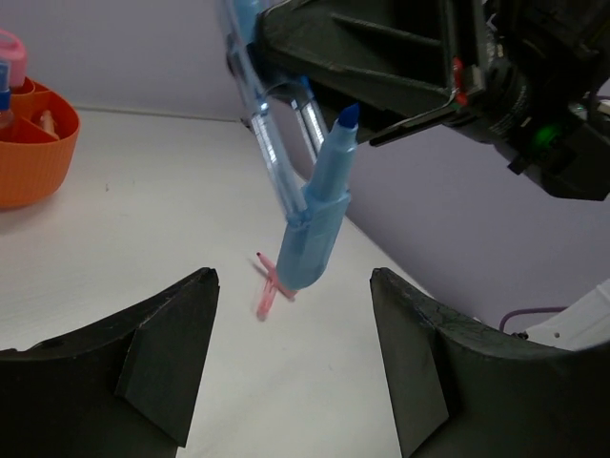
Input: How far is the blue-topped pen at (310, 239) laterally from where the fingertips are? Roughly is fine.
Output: Right 7 millimetres.
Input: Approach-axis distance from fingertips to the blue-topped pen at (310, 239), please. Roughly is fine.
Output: 6 millimetres.
